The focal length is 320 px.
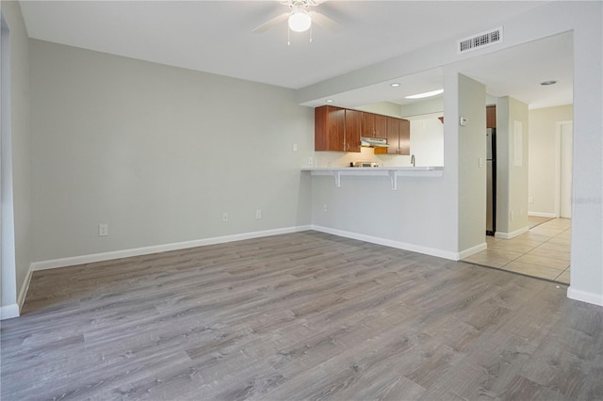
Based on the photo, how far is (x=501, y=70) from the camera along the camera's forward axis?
3707 millimetres

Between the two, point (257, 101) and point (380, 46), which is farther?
point (257, 101)

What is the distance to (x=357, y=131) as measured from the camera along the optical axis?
6141mm

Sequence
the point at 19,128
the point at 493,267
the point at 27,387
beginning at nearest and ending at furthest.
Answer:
the point at 27,387
the point at 19,128
the point at 493,267

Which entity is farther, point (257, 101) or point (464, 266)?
point (257, 101)

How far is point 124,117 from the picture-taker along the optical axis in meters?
4.02

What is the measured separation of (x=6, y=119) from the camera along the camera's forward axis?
2.35 meters

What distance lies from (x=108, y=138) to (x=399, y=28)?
3562mm

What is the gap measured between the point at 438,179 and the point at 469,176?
1.26ft

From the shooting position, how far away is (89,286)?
3043 millimetres

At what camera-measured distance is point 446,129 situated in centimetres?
388

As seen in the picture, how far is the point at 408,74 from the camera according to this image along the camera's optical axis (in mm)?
3941

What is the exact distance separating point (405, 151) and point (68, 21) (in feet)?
20.5

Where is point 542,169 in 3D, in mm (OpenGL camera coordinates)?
(5550, 706, -7355)

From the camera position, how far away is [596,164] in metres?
2.53

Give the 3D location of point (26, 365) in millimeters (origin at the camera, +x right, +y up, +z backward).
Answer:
(-1534, -924, -1782)

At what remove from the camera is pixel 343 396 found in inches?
59.5

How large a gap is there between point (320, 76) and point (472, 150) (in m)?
2.41

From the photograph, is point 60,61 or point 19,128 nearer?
point 19,128

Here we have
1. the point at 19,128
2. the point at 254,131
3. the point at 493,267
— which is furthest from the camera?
the point at 254,131

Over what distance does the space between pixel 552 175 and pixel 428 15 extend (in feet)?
20.7

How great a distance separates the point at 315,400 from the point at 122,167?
12.2 ft

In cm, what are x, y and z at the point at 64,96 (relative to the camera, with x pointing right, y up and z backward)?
(-270, 118, -363)
